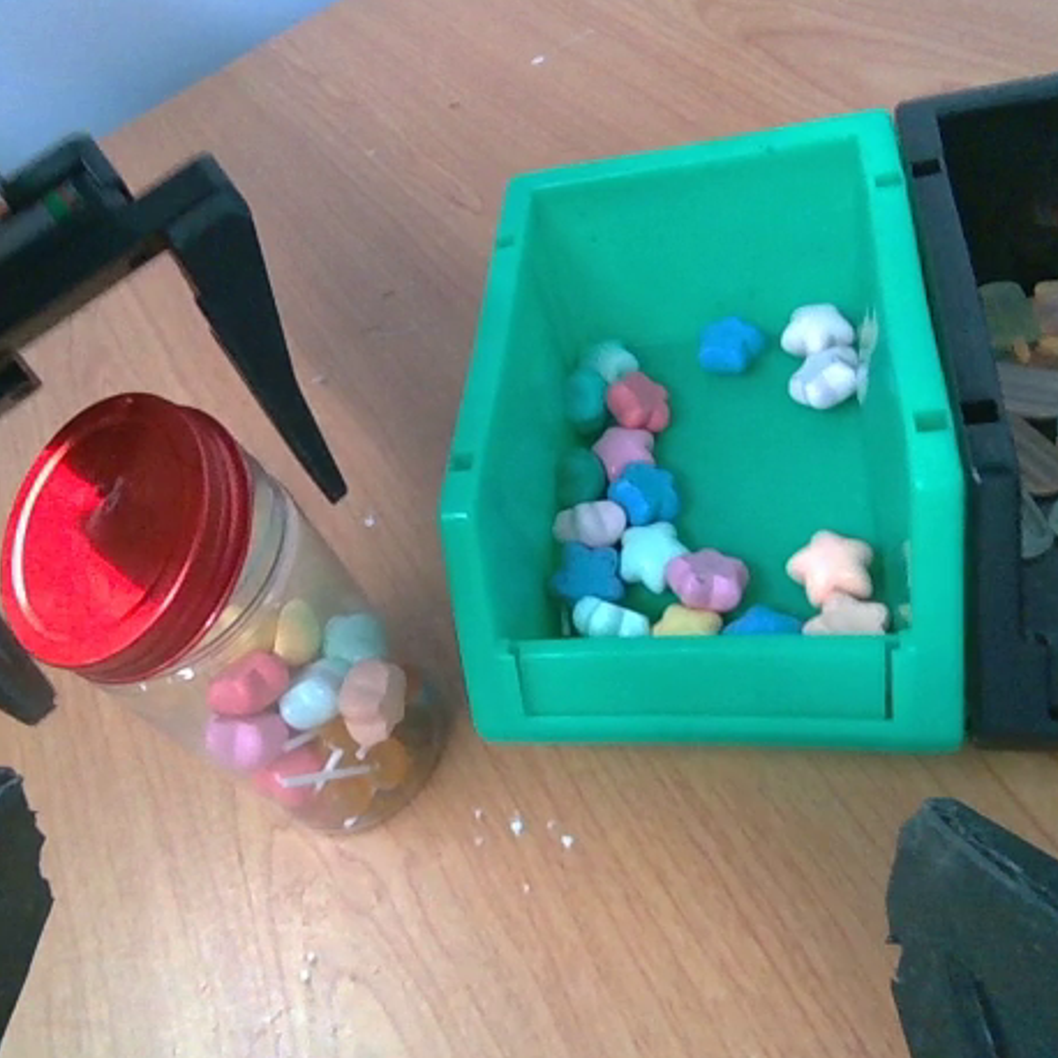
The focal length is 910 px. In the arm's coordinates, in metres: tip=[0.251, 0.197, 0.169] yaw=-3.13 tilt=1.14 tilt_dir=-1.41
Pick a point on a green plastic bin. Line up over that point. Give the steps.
Green plastic bin: pixel (647, 248)
Going straight down, the gripper lands at: (677, 1052)
Gap right in the picture ≈ 0.028 m, ignoring height (the point only appears left of the landing spot because of the viewpoint)
Gap up in the picture ≈ 0.233 m
Picture right, in the arm's axes = (cos(yaw), sin(yaw)) = (cos(-3.13), sin(-3.13)) = (-1.000, -0.012)
Picture up, in the arm's axes = (-sin(yaw), cos(yaw)) = (0.012, -1.000)
Move = gap right · picture right + gap up · picture up = 0.028 · (-1.000, -0.012) + 0.233 · (0.012, -1.000) = (-0.025, -0.233) m
Target = tip + move = (0.251, 0.197) + (-0.025, -0.233) = (0.226, -0.036) m
Distance to move = √((-0.025)² + (-0.233)²) = 0.234 m
Lined up before moving (within 0.02 m)? 0.234 ≥ 0.02, so no
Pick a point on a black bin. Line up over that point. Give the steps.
Black bin: pixel (1047, 174)
Going straight down, the gripper lands at: (677, 1052)
Gap right in the picture ≈ 0.147 m
Gap up in the picture ≈ 0.215 m
Picture right, in the arm's axes = (cos(yaw), sin(yaw)) = (cos(-3.13), sin(-3.13)) = (-1.000, -0.012)
Picture up, in the arm's axes = (-sin(yaw), cos(yaw)) = (0.012, -1.000)
Move = gap right · picture right + gap up · picture up = 0.147 · (-1.000, -0.012) + 0.215 · (0.012, -1.000) = (-0.144, -0.217) m
Target = tip + move = (0.251, 0.197) + (-0.144, -0.217) = (0.107, -0.020) m
Distance to move = √((-0.144)² + (-0.217)²) = 0.260 m
Lined up before moving (within 0.02 m)? 0.260 ≥ 0.02, so no
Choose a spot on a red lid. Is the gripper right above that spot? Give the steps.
Red lid: pixel (132, 509)
Going straight down, the gripper lands at: (677, 1052)
Gap right in the picture ≈ -0.087 m
Gap up in the picture ≈ 0.088 m
Picture right, in the arm's axes = (cos(yaw), sin(yaw)) = (cos(-3.13), sin(-3.13)) = (-1.000, -0.012)
Picture up, in the arm's axes = (-sin(yaw), cos(yaw)) = (0.012, -1.000)
Move = gap right · picture right + gap up · picture up = -0.087 · (-1.000, -0.012) + 0.088 · (0.012, -1.000) = (0.088, -0.087) m
Target = tip + move = (0.251, 0.197) + (0.088, -0.087) = (0.339, 0.110) m
Distance to move = √(0.088² + (-0.087)²) = 0.124 m
Lined up (within 0.02 m)? 0.124 ≥ 0.02, so no
